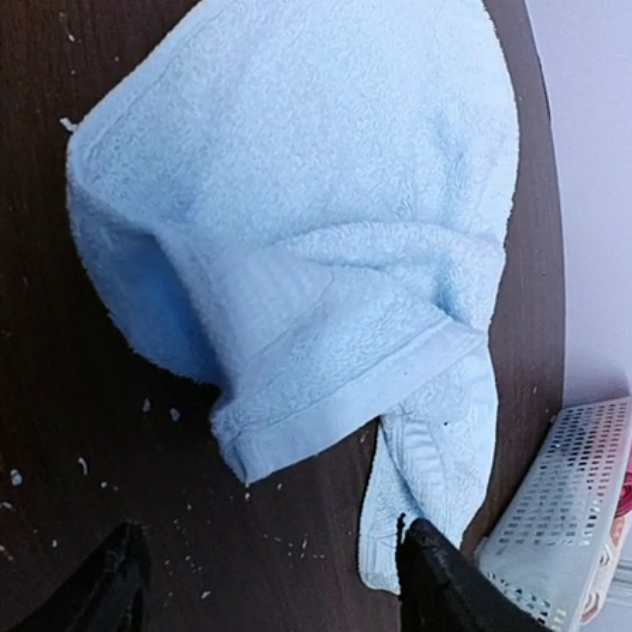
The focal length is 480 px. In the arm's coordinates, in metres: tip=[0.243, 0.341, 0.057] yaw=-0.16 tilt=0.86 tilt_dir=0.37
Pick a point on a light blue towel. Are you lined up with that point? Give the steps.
Light blue towel: at (294, 181)
Going straight down, the gripper lands at: (156, 482)
Error right in the image ~ 0.053 m
Error up in the image ~ 0.090 m
Image right, in the arm's axes = (cos(yaw), sin(yaw)) = (cos(-0.16), sin(-0.16)) = (0.987, -0.159)
Image up, in the arm's axes = (-sin(yaw), cos(yaw)) = (0.159, 0.987)
Move = error right * image right + error up * image up = 0.053 * (0.987, -0.159) + 0.090 * (0.159, 0.987) = (0.067, 0.080) m
Target = tip + move = (0.243, 0.341) + (0.067, 0.080) = (0.310, 0.421) m
Distance to move = sqrt(0.067**2 + 0.080**2) = 0.104 m
Lined up (within 0.02 m)? 0.104 >= 0.02, so no
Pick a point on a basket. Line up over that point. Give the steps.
Basket: at (541, 553)
Going straight down, the gripper lands at: (156, 482)
Error right in the image ~ 0.280 m
Error up in the image ~ -0.156 m
Image right, in the arm's axes = (cos(yaw), sin(yaw)) = (cos(-0.16), sin(-0.16)) = (0.987, -0.159)
Image up, in the arm's axes = (-sin(yaw), cos(yaw)) = (0.159, 0.987)
Move = error right * image right + error up * image up = 0.280 * (0.987, -0.159) + (-0.156) * (0.159, 0.987) = (0.252, -0.198) m
Target = tip + move = (0.243, 0.341) + (0.252, -0.198) = (0.495, 0.143) m
Distance to move = sqrt(0.252**2 + (-0.198)**2) = 0.320 m
Lined up before moving (within 0.02 m)? 0.320 >= 0.02, so no
